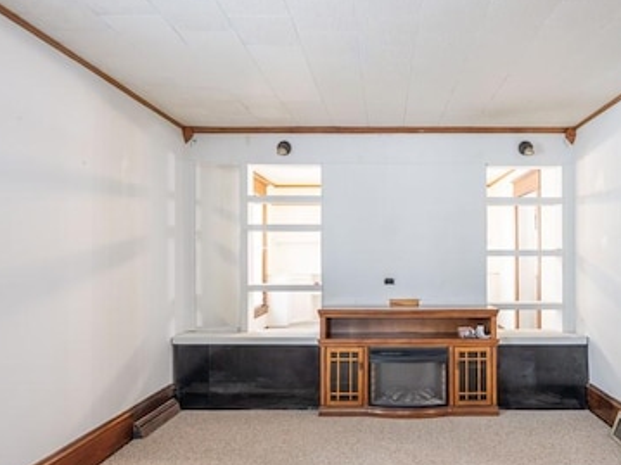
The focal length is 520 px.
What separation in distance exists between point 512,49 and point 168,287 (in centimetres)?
334

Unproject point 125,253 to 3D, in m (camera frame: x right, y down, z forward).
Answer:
(-1.35, 0.16, 3.93)

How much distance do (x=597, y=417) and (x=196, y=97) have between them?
163 inches

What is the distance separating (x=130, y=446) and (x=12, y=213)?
1.92m

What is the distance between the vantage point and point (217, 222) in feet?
17.3

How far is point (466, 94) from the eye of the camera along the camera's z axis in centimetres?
390

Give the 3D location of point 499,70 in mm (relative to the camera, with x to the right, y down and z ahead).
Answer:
(1230, -1054, 3363)

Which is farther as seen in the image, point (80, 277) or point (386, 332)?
point (386, 332)

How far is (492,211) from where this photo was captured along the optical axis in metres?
8.08

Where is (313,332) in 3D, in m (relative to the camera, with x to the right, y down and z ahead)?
(0.04, 0.93, 4.82)

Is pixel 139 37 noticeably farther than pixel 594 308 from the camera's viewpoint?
No

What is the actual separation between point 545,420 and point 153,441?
10.2 feet

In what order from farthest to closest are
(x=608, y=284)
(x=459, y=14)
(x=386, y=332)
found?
(x=386, y=332), (x=608, y=284), (x=459, y=14)

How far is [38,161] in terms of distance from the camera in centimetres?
297

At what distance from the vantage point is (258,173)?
23.4 ft

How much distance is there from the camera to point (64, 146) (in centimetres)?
320

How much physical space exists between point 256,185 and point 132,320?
11.6ft

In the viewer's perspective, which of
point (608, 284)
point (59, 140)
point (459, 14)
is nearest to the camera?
point (459, 14)

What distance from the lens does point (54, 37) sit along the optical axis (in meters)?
3.03

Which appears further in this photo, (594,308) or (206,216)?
(206,216)

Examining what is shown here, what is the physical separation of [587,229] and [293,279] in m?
4.54

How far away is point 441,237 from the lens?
4.97m

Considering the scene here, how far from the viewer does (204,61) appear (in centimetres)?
333
